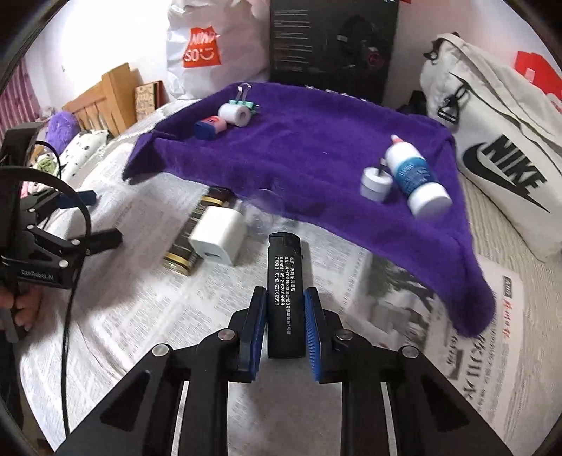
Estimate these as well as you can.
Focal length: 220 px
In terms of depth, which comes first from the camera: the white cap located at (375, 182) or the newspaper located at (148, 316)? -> Between the white cap located at (375, 182) and the newspaper located at (148, 316), the lens is nearest to the newspaper.
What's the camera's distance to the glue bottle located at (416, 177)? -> Along the camera's viewing axis, the glue bottle located at (416, 177) is 5.7 inches out.
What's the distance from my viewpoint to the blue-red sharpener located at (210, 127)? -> The z-distance from the camera to the blue-red sharpener located at (210, 127) is 8.6 inches.
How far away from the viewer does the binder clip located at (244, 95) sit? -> The camera is separated from the binder clip located at (244, 95) by 9.9 inches.
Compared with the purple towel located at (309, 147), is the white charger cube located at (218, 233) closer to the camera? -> Yep
